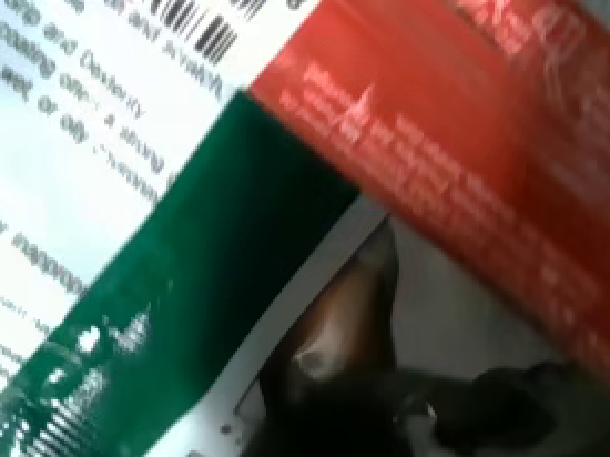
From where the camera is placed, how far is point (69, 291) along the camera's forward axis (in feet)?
0.322

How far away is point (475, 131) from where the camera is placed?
9.1 cm

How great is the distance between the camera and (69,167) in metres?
0.094

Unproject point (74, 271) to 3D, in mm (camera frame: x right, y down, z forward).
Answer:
(-31, 6, 97)

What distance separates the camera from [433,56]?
0.089 metres

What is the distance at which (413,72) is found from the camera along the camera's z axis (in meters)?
0.089

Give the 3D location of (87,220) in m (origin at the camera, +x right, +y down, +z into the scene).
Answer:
(-0.029, -0.001, 0.096)

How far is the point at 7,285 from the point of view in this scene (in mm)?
98

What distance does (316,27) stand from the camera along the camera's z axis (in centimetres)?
8.8

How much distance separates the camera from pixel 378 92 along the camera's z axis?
9.0cm

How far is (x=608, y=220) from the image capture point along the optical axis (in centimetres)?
9.2
